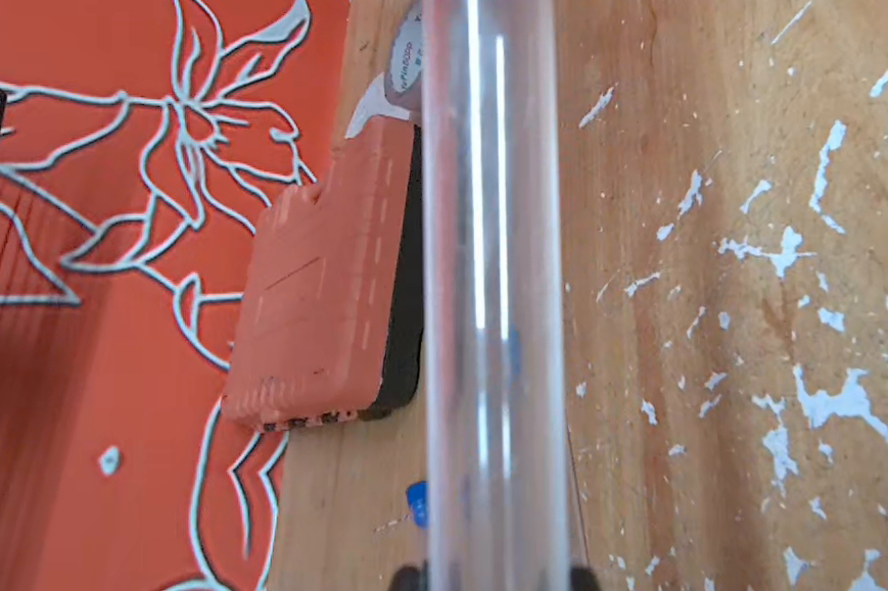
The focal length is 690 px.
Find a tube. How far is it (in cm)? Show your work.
Pixel: (513, 199)
Opposite edges: (426, 356), (562, 355)
Size in pixels = sqrt((562 - 426)**2 + (356 - 355)**2) = 136 px
Physical size ~ 1.5 cm
Depth = focal length * physical size / size in pixels = 690 * 1.5 / 136 = 7.6 cm
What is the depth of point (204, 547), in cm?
58.5
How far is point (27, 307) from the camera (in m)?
0.563
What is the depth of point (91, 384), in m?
0.575
